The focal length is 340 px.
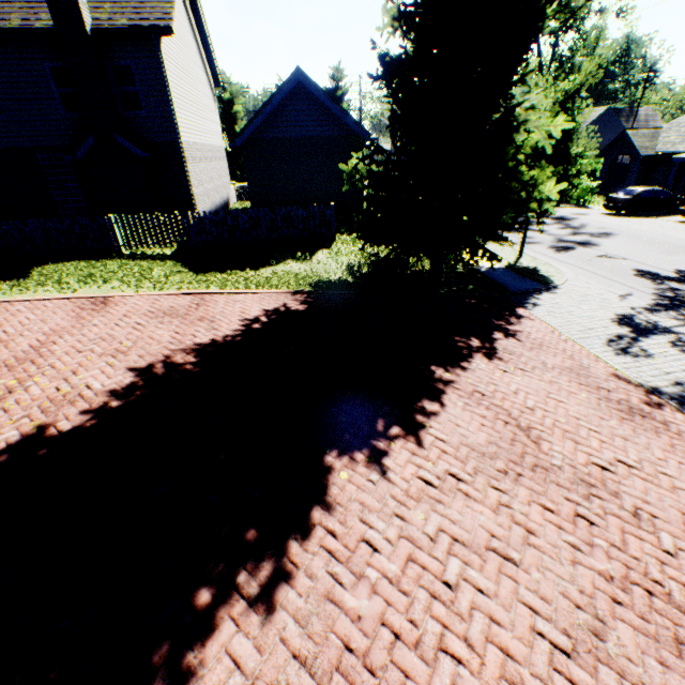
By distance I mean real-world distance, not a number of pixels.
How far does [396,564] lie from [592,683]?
170 centimetres

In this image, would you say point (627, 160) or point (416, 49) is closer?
point (416, 49)

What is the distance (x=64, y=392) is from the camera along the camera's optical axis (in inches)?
217

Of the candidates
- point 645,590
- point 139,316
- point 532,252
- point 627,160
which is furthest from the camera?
point 627,160

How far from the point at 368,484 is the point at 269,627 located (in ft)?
5.90

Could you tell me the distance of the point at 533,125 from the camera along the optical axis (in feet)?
29.7

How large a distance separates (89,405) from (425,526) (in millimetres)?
5161

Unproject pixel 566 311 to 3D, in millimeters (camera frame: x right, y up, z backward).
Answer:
(6567, 893, -10031)

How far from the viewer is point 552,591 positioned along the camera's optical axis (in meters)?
3.35

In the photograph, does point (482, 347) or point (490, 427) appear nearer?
point (490, 427)

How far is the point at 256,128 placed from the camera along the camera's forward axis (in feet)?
46.2

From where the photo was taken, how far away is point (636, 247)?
52.4ft

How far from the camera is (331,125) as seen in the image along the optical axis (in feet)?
47.1

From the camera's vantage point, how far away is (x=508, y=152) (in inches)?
330

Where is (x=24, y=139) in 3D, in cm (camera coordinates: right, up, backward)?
(-1232, 785, -1325)

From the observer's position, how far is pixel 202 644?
110 inches

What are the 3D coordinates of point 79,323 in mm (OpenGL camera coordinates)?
(-5964, 425, -7773)

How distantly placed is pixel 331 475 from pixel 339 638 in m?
1.68

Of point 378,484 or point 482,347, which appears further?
point 482,347

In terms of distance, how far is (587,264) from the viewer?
1395cm

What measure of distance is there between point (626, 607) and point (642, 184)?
42.3 metres

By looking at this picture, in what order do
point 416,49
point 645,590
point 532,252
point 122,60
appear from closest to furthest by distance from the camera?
point 645,590 < point 416,49 < point 122,60 < point 532,252

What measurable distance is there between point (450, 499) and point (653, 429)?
166 inches
